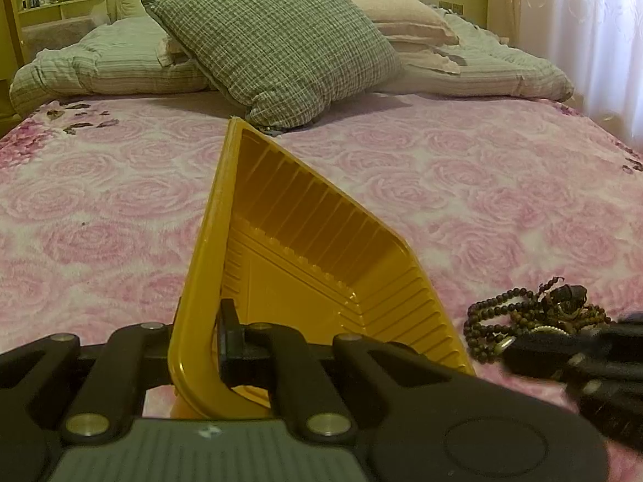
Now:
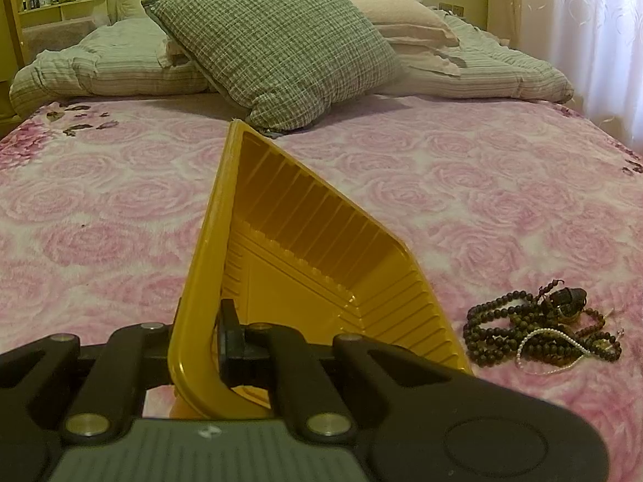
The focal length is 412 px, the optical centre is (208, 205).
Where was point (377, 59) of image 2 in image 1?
[377, 57]
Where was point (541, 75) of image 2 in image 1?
[541, 73]
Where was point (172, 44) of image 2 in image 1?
[172, 43]
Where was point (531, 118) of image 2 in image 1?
[530, 116]
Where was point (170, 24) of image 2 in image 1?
[170, 23]
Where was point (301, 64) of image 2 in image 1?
[300, 62]
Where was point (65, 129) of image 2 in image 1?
[66, 128]
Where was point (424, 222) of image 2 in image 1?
[425, 219]
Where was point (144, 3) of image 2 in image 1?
[143, 1]
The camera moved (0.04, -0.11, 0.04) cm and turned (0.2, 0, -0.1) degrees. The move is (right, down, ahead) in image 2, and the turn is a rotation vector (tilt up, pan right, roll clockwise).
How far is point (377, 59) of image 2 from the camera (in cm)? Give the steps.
In image 1: (377, 57)
Lens distortion: too large to triangulate
Estimated depth ≈ 75.2 cm
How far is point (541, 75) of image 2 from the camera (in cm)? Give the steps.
In image 1: (541, 73)
Lens distortion: too large to triangulate
Estimated depth ≈ 85.8 cm
